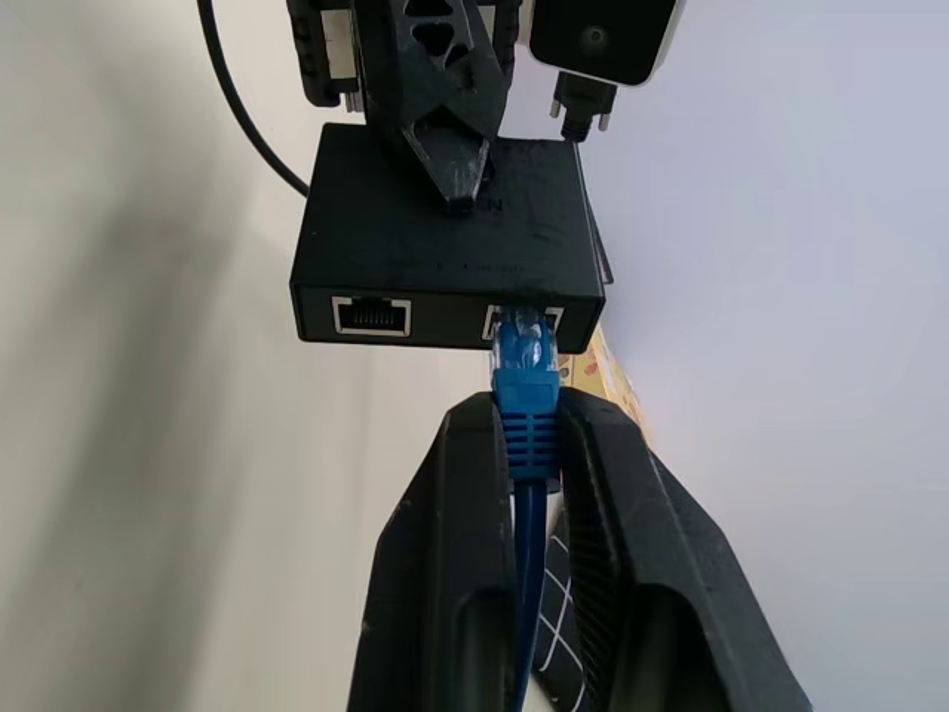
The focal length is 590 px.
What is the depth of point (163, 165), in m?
0.255
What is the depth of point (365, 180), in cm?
12.3
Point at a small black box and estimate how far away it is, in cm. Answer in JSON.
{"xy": [390, 270], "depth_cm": 11.1}
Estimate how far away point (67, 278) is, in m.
0.194
